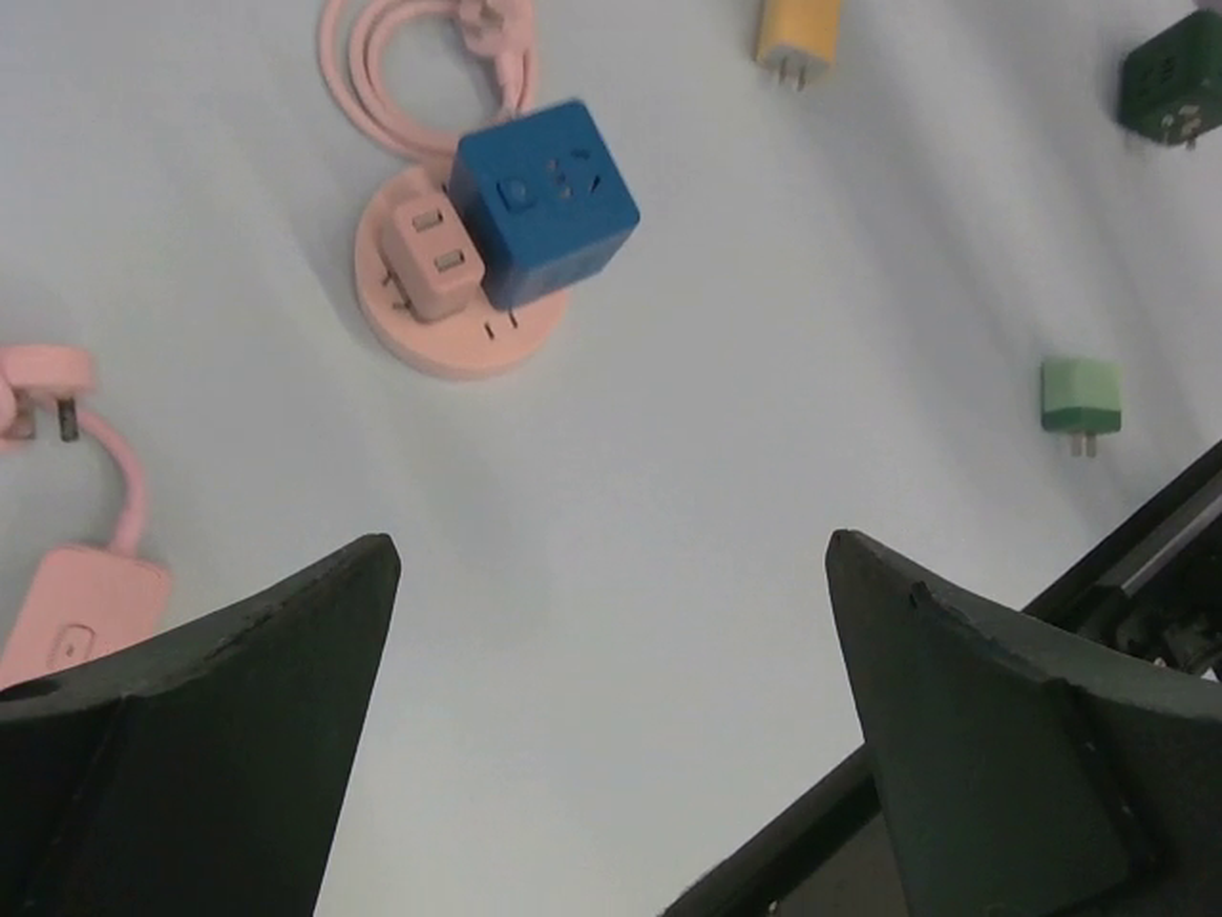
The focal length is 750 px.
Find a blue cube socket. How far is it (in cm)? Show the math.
Pixel: (545, 205)
Edges: (468, 230), (618, 173)
Size in pixels = sqrt((618 - 468)^2 + (230 - 173)^2) = 160 px
Real size: about 6.6 cm
Depth = focal length * real size / size in pixels = 750 * 6.6 / 160 = 30.9 cm
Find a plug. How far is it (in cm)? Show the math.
Pixel: (799, 29)
Edges: (759, 40), (835, 46)
Size in pixels = sqrt((835 - 759)^2 + (46 - 40)^2) = 76 px
Real size: about 4.4 cm
Depth = focal length * real size / size in pixels = 750 * 4.4 / 76 = 43.4 cm
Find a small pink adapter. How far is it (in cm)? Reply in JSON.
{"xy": [96, 600], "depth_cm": 28.7}
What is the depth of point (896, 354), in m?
0.448
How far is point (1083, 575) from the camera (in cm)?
48.8
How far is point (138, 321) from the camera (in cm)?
32.2
